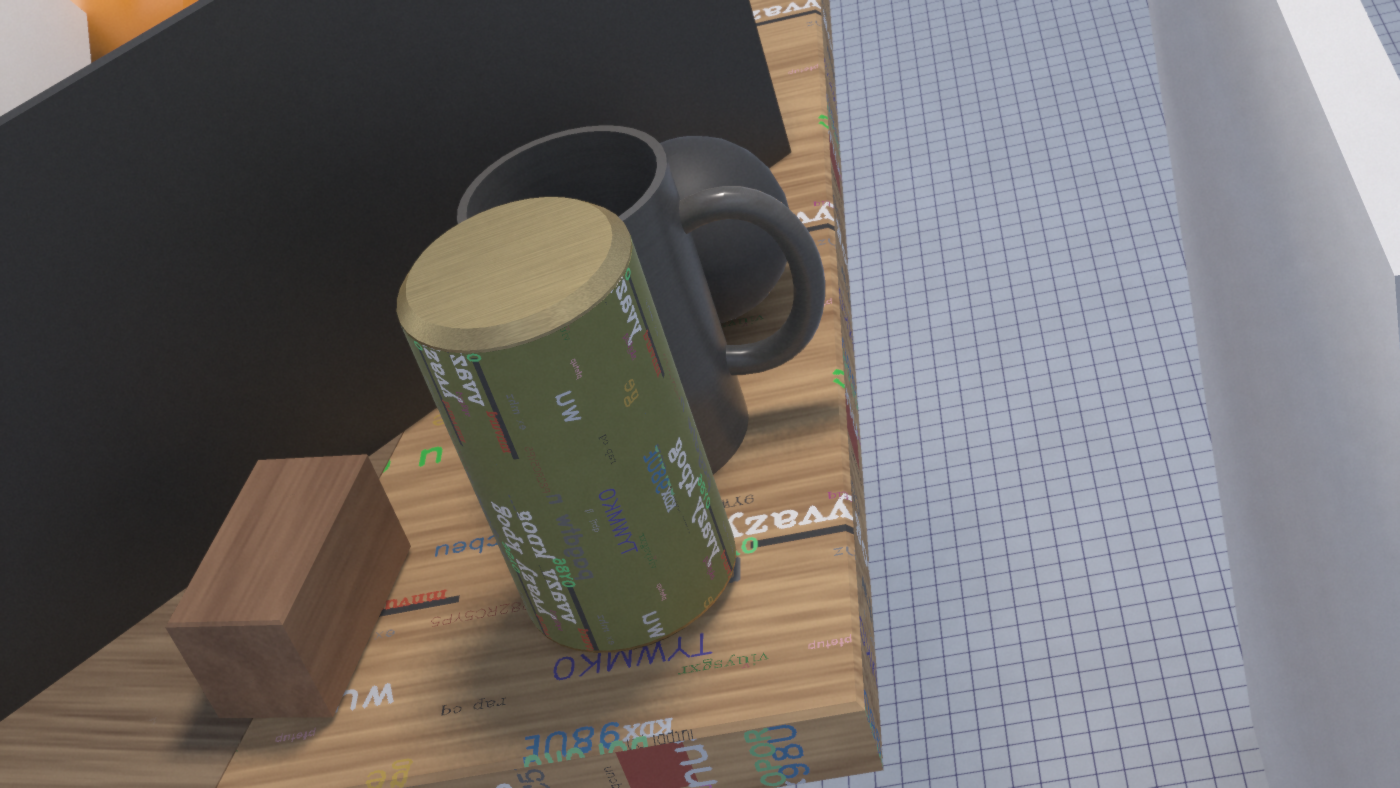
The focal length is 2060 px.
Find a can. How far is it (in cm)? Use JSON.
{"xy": [570, 421], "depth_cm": 54.4}
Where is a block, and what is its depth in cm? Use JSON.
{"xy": [291, 588], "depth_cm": 59.6}
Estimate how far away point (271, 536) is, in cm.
61.8
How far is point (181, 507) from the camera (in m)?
0.666
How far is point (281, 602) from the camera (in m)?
0.592
